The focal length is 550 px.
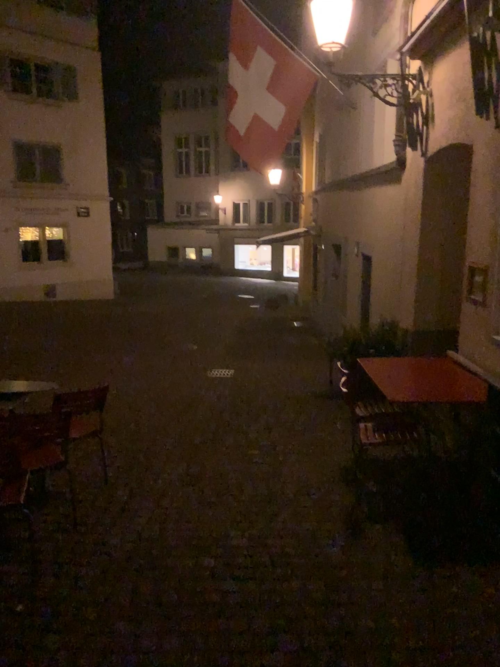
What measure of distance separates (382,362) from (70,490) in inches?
101

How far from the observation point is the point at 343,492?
12.3 feet

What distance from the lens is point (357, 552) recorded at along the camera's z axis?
2.96 metres

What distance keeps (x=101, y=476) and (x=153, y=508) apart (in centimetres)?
72

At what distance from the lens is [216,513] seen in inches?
137

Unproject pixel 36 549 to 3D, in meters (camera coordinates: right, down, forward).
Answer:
(-1.15, 1.21, 3.00)

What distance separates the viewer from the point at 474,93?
394 centimetres

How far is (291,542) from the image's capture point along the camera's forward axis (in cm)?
309

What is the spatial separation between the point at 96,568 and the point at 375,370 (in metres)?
2.52

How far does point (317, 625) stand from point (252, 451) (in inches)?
90.2

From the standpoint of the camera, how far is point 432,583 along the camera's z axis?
8.74 feet

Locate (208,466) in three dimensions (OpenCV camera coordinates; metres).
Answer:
(-0.32, 1.09, 4.30)

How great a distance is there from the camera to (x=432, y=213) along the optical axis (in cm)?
483

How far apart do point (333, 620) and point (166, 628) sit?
28.3 inches

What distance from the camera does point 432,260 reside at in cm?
489

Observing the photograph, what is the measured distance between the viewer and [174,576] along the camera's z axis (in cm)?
279

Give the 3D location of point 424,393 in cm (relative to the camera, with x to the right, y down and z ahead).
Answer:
(122, 47, 384)
